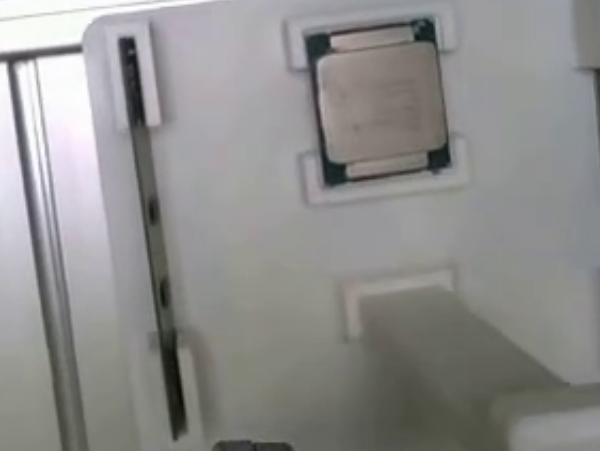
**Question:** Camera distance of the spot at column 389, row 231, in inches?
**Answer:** 12.2

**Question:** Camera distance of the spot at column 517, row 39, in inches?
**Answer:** 12.1

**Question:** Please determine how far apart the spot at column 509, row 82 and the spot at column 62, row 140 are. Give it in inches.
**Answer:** 6.4

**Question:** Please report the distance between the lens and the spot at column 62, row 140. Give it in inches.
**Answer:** 11.6

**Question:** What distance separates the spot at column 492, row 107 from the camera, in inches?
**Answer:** 12.2

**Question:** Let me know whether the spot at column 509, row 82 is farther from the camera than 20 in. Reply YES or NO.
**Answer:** NO

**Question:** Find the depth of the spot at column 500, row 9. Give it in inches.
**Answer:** 12.0

